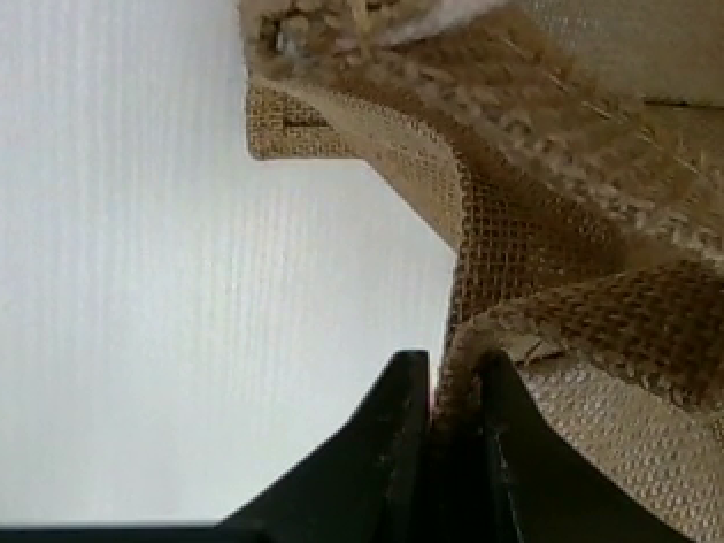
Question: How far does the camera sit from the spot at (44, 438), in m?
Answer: About 0.352 metres.

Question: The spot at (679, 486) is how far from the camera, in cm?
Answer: About 18.4 centimetres.

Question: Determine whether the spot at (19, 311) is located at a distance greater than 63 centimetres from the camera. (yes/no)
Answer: No.

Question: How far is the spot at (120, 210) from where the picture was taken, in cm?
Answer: About 32.2 centimetres.

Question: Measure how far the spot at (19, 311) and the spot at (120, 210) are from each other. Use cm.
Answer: About 5.3 centimetres.

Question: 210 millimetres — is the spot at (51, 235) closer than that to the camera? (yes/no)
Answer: No.

